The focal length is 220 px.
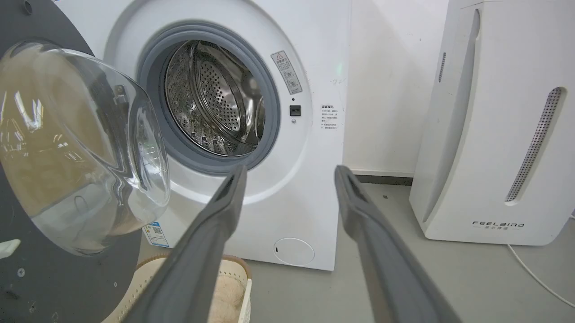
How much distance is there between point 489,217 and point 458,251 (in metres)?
0.141

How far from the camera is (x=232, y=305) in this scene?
1.589ft

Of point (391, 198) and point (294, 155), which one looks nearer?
point (294, 155)

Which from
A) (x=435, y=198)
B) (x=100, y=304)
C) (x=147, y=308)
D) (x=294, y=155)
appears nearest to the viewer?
(x=147, y=308)

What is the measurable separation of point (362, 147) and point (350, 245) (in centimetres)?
42.3

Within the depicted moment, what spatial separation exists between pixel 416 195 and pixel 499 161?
30.0 centimetres

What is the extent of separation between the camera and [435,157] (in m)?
0.649

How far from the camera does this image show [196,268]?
63 mm

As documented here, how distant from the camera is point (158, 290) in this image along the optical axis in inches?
2.16

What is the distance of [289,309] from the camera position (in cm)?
56.1

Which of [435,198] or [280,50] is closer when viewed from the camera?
[280,50]

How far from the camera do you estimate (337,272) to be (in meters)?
0.647

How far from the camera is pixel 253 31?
15.49 inches

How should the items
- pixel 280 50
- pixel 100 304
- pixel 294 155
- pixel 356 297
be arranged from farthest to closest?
1. pixel 356 297
2. pixel 294 155
3. pixel 280 50
4. pixel 100 304

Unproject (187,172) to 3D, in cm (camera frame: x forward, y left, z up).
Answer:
(57.5, 25.5, -3.7)

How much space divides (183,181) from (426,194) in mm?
736

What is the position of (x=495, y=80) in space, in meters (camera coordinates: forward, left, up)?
(0.458, -0.448, 0.167)

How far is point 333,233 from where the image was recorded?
1.793ft

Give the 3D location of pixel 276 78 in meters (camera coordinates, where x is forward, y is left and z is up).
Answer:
(0.425, 0.020, 0.153)

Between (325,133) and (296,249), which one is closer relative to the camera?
(325,133)

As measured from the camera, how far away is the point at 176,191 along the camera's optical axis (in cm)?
58.2

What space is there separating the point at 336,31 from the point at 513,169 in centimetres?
56.8

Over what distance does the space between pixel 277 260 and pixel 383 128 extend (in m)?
0.649
